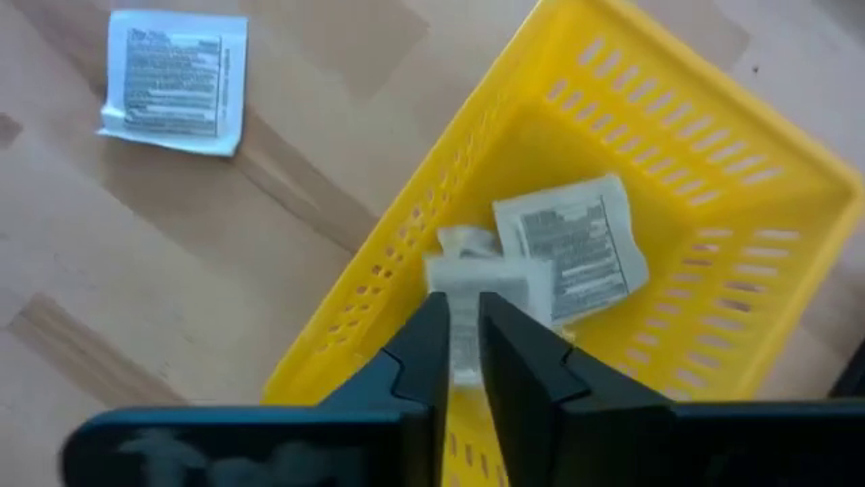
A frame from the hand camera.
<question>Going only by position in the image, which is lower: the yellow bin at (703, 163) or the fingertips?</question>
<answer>In the image, the fingertips appear lower than the yellow bin at (703, 163).</answer>
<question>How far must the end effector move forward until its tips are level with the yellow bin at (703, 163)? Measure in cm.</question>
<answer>The yellow bin at (703, 163): 5.9 cm.</answer>
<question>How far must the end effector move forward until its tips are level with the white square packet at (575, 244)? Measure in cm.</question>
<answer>The white square packet at (575, 244): 6.0 cm.</answer>
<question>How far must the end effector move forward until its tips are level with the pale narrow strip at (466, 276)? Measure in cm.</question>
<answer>The pale narrow strip at (466, 276): 4.4 cm.</answer>
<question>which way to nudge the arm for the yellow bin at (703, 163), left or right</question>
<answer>Right!</answer>
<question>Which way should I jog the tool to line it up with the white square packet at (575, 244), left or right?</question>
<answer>Easy: right.</answer>
